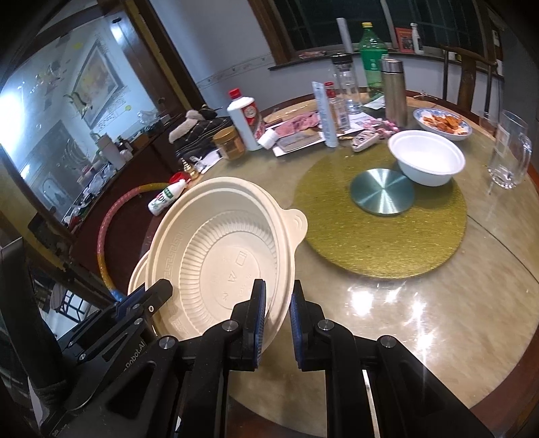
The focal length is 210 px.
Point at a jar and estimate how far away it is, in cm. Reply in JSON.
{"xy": [229, 141], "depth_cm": 52.0}
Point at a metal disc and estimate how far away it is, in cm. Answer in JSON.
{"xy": [381, 192], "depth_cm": 32.5}
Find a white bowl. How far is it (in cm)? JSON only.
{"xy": [426, 157], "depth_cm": 31.1}
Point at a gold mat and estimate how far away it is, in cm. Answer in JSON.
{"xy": [380, 242], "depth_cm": 28.0}
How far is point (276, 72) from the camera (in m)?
1.31
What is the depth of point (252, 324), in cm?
8.3
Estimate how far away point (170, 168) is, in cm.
132.9
